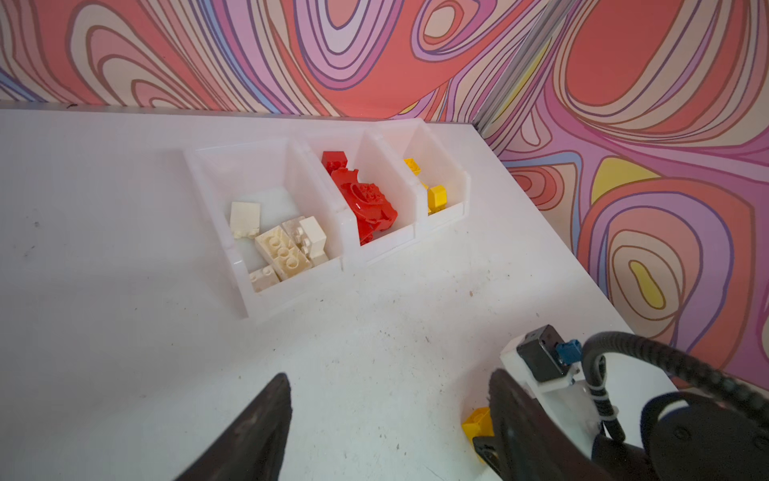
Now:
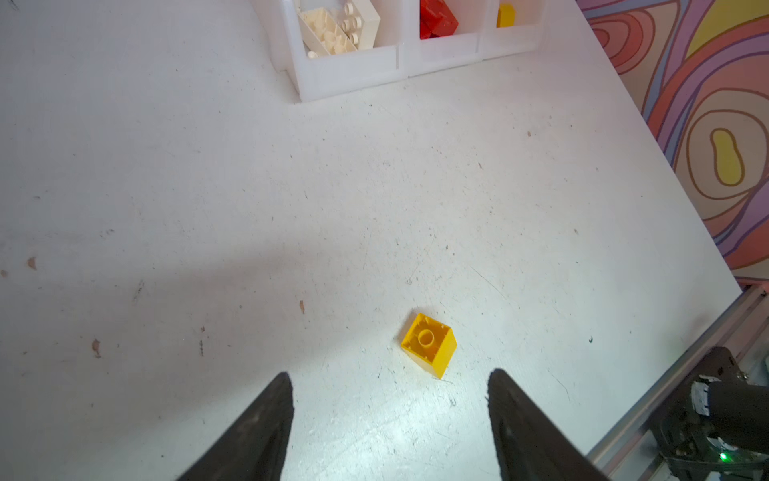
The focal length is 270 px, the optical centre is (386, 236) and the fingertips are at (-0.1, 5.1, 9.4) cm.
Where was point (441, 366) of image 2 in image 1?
out of view
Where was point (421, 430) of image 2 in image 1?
out of view
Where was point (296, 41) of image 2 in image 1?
[245, 283]
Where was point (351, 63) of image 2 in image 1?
[299, 282]
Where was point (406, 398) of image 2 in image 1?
out of view
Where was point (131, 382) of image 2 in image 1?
out of view
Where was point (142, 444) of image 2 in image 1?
out of view
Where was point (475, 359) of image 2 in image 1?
out of view
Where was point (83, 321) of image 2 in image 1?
out of view
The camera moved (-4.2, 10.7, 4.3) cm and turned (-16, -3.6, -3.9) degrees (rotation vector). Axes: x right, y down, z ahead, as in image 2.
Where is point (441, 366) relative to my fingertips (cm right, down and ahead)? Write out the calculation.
In image 1: out of view, so can't triangulate
Depth by eye ~ 21.7 cm
Right of the camera ~ 4.4 cm
Down from the camera ~ 9.8 cm
Offset = (right, down, depth) - fingertips = (4.4, 9.8, 21.7) - (-0.1, 5.1, 9.4) = (4.5, 4.7, 12.3) cm
Between the fingers? no
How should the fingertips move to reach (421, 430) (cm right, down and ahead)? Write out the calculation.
In image 1: out of view, so can't triangulate
Depth by eye ~ 21.7 cm
Right of the camera ~ 2.8 cm
Down from the camera ~ 14.6 cm
Offset = (right, down, depth) - fingertips = (2.8, 14.6, 21.7) - (-0.1, 5.1, 9.4) = (2.9, 9.5, 12.3) cm
Between the fingers? no
